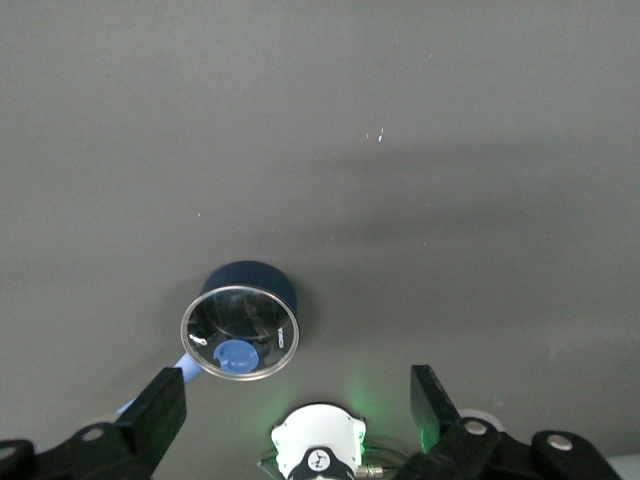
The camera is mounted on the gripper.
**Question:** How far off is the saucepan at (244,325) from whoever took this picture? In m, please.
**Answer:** 0.592 metres

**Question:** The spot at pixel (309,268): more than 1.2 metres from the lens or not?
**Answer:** no

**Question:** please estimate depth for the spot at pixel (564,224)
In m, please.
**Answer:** 0.609 metres

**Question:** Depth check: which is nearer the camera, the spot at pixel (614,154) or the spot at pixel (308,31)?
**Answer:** the spot at pixel (308,31)

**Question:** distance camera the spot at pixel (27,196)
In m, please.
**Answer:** 0.547 metres

